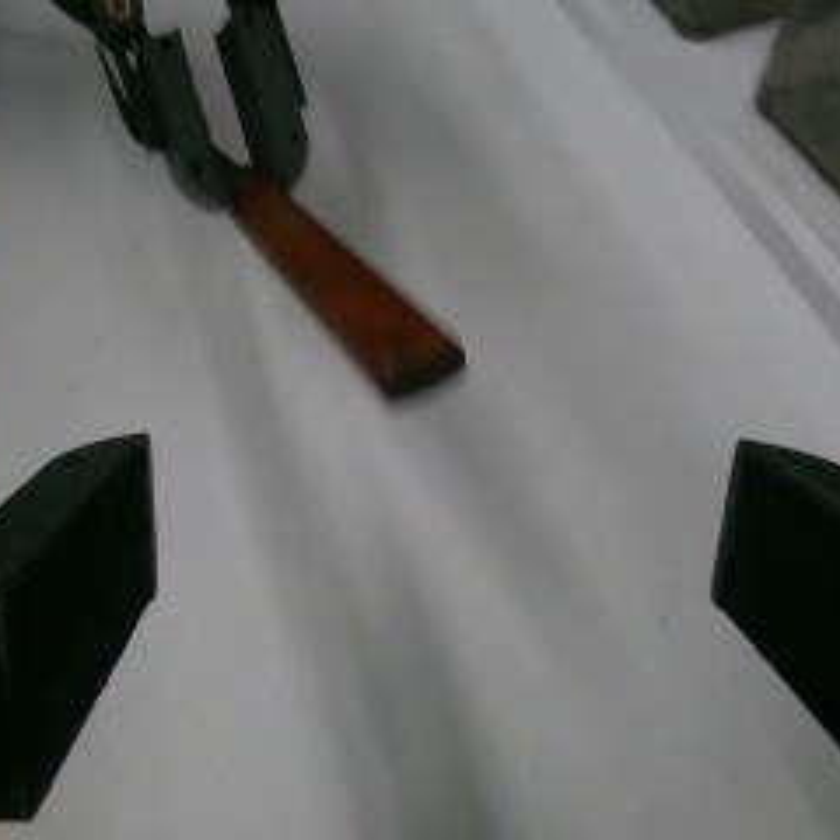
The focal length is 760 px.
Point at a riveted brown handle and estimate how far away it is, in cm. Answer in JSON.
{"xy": [404, 351], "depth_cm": 14.2}
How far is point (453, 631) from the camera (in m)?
0.17
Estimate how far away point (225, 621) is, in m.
0.18
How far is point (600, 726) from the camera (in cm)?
15.7
